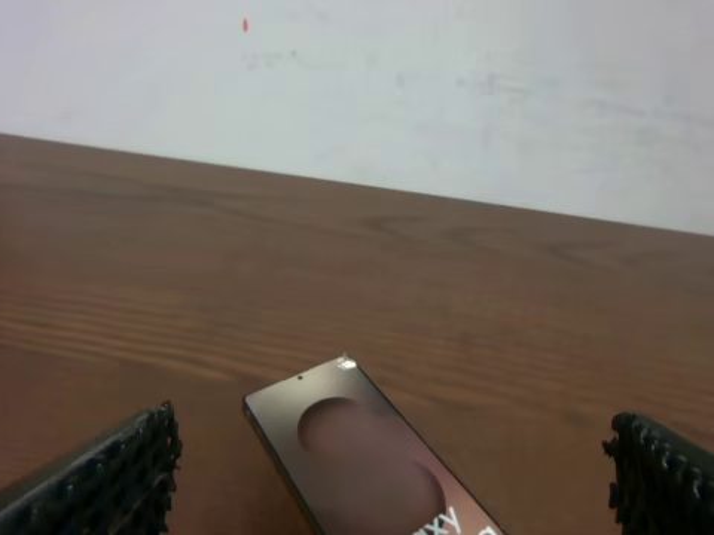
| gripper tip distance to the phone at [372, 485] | 18.2 cm |
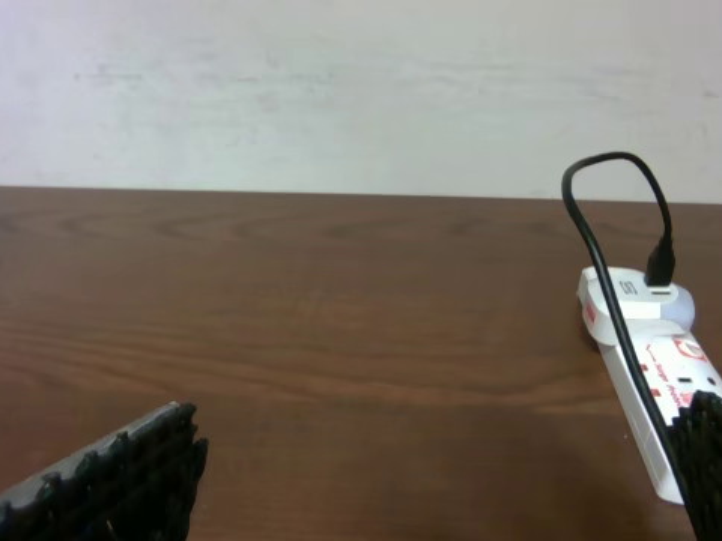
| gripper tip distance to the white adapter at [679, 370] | 27.1 cm |
